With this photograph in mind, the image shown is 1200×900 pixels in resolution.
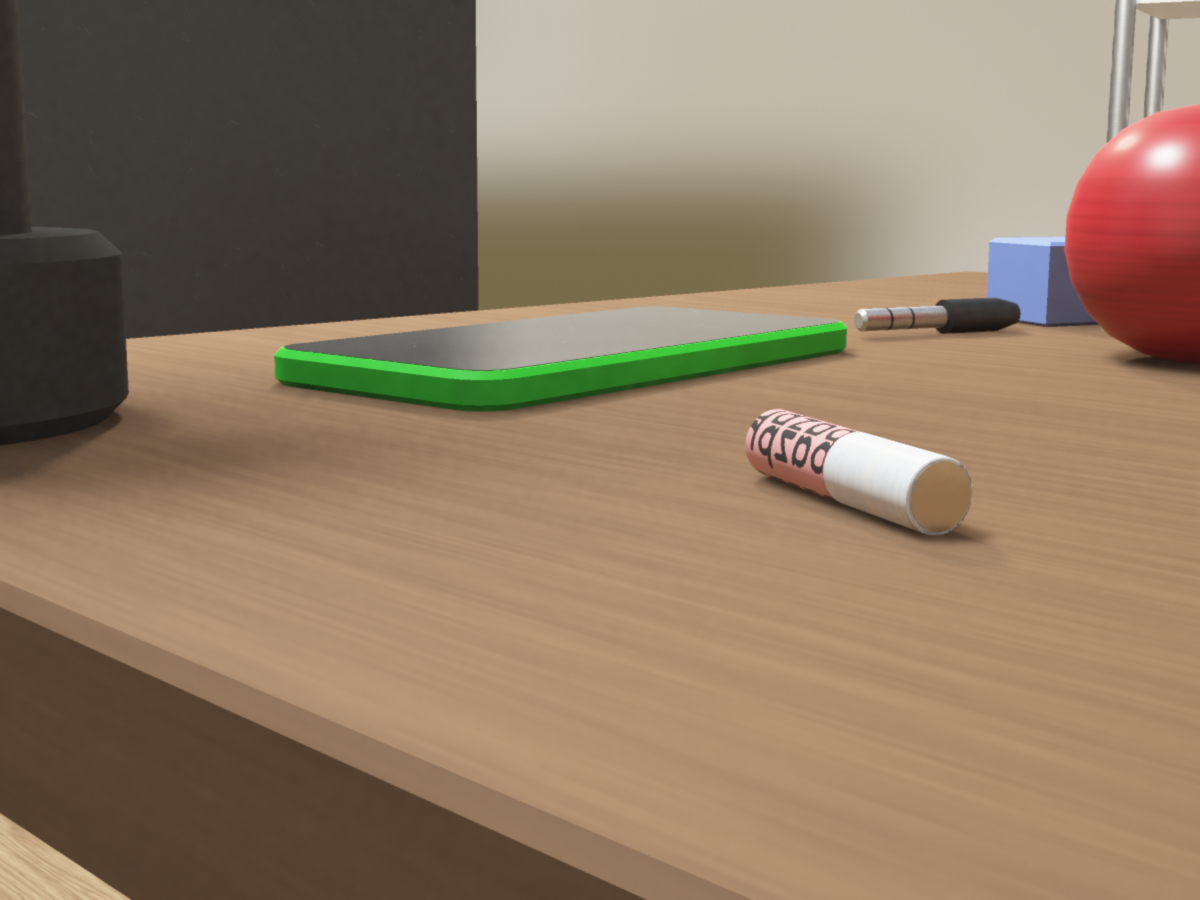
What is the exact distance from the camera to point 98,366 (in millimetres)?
277

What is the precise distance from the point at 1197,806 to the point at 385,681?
71 millimetres

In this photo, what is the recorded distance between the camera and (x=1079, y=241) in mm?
378

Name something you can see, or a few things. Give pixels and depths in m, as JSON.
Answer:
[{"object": "plug", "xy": [943, 316], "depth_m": 0.447}]

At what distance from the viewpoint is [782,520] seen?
21.1 cm

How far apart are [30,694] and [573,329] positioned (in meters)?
0.222

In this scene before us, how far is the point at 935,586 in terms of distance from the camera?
0.583 ft

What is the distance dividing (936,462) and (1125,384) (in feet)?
0.543

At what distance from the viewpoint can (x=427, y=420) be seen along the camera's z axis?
29.2cm

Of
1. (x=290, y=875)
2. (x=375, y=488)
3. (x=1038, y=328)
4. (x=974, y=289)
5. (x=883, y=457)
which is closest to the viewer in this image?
(x=290, y=875)

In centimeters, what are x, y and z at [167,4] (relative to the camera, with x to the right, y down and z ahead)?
(-119.1, -122.7, 424.4)

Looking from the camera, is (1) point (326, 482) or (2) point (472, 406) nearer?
(1) point (326, 482)

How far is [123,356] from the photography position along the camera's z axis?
29.0cm

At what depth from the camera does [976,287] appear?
0.632 meters

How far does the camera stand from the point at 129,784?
0.158m

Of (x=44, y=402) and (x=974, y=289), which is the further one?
(x=974, y=289)

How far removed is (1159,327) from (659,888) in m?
0.297

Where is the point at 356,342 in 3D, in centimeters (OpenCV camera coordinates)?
(-5.5, -2.4, 34.8)
